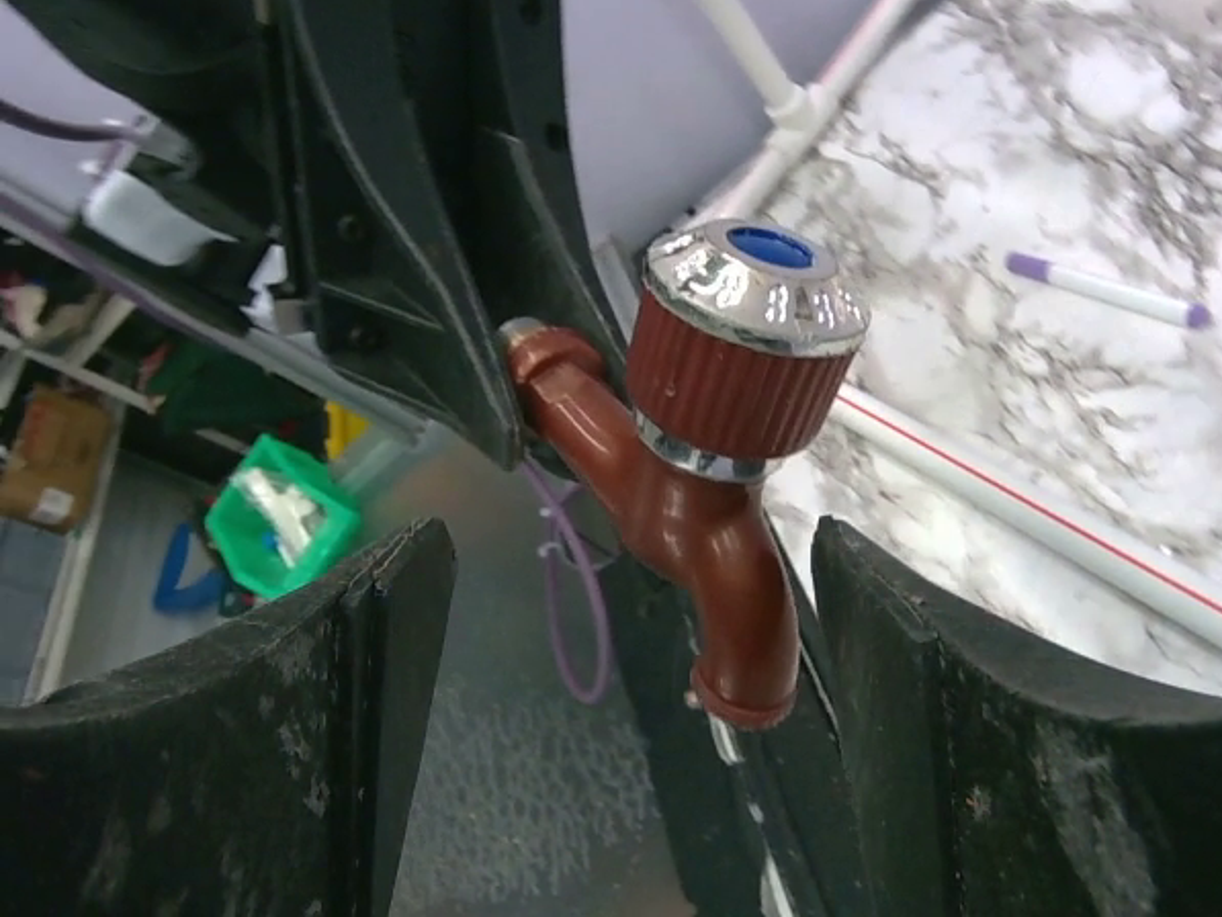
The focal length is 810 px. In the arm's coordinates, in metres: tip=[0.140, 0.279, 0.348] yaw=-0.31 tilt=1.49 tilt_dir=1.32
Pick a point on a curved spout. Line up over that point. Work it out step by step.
Curved spout: at (699, 529)
Where the gripper would land: (632, 538)
Gap right in the image ≈ 0.015 m
Gap up in the image ≈ -0.003 m
Image right, in the arm's axes = (cos(yaw), sin(yaw)) = (cos(-0.31), sin(-0.31)) = (0.952, -0.305)
Image up, in the arm's axes = (-sin(yaw), cos(yaw)) = (0.305, 0.952)
Move = gap right × image right + gap up × image up = 0.015 × (0.952, -0.305) + (-0.003) × (0.305, 0.952) = (0.013, -0.007) m
Target = tip + move = (0.140, 0.279) + (0.013, -0.007) = (0.153, 0.272) m
Length of the move = √(0.013² + (-0.007)²) = 0.015 m
Already lined up (within 0.02 m)? 0.015 < 0.02, so yes
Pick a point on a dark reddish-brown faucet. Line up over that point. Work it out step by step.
Dark reddish-brown faucet: at (748, 332)
Where the gripper would land: (632, 538)
Gap right in the image ≈ 0.042 m
Gap up in the image ≈ 0.008 m
Image right, in the arm's axes = (cos(yaw), sin(yaw)) = (cos(-0.31), sin(-0.31)) = (0.952, -0.305)
Image up, in the arm's axes = (-sin(yaw), cos(yaw)) = (0.305, 0.952)
Move = gap right × image right + gap up × image up = 0.042 × (0.952, -0.305) + 0.008 × (0.305, 0.952) = (0.042, -0.005) m
Target = tip + move = (0.140, 0.279) + (0.042, -0.005) = (0.182, 0.274) m
Length of the move = √(0.042² + (-0.005)²) = 0.042 m
Already lined up (within 0.02 m)? 0.042 ≥ 0.02, so no
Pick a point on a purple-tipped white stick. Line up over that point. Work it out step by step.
Purple-tipped white stick: at (1139, 301)
Where the gripper would land: (632, 538)
Gap right in the image ≈ 0.114 m
Gap up in the image ≈ 0.249 m
Image right, in the arm's axes = (cos(yaw), sin(yaw)) = (cos(-0.31), sin(-0.31)) = (0.952, -0.305)
Image up, in the arm's axes = (-sin(yaw), cos(yaw)) = (0.305, 0.952)
Move = gap right × image right + gap up × image up = 0.114 × (0.952, -0.305) + 0.249 × (0.305, 0.952) = (0.184, 0.202) m
Target = tip + move = (0.140, 0.279) + (0.184, 0.202) = (0.324, 0.481) m
Length of the move = √(0.184² + 0.202²) = 0.273 m
Already lined up (within 0.02 m)? 0.273 ≥ 0.02, so no
